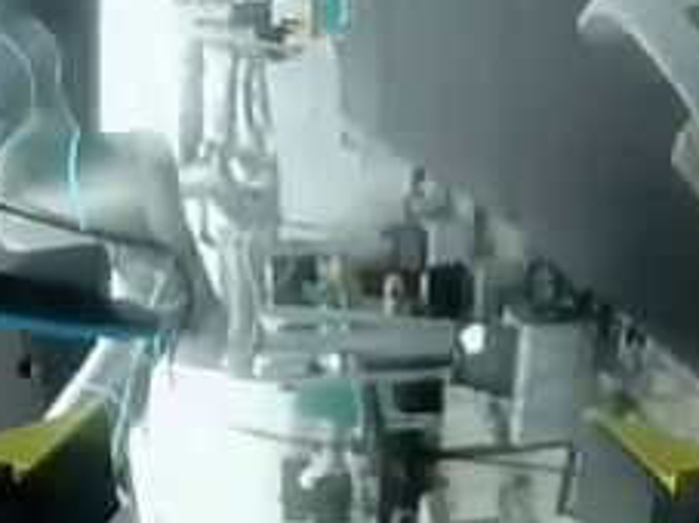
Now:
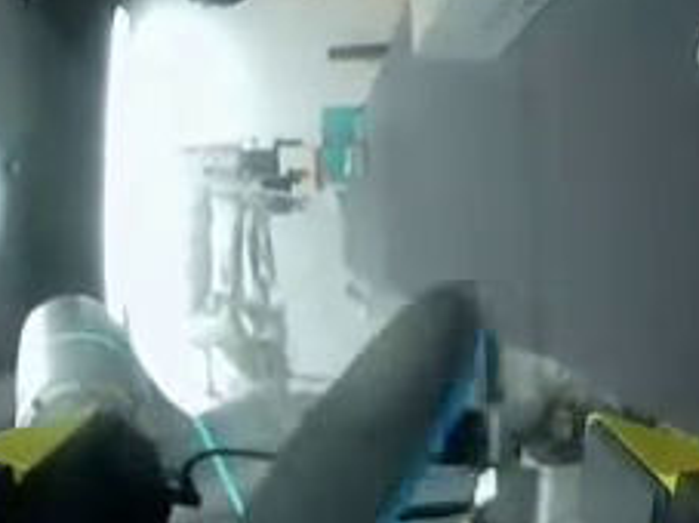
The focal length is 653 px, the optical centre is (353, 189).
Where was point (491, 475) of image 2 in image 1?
[474, 331]
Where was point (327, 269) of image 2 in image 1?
[322, 117]
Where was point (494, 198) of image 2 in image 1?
[474, 65]
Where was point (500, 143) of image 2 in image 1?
[482, 12]
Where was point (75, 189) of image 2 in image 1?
[70, 40]
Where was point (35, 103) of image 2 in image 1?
out of view
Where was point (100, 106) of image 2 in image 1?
out of view
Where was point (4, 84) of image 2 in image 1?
out of view
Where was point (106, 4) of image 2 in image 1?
out of view
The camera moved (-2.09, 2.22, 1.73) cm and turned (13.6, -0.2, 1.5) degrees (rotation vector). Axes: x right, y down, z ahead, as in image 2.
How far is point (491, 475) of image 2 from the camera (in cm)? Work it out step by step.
Same point in image 1: (474, 331)
Lens distortion: too large to triangulate
Estimated depth: about 191.7 cm
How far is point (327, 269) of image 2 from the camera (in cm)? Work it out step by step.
Same point in image 1: (322, 117)
Lens distortion: small
Corrected for the turn = (322, 117) rotated by (-13.6, 0.2, -1.5) degrees = (324, 274)
Shift in y = 274 - 269 = 5 px, too small to triangulate
Estimated depth: about 469.0 cm
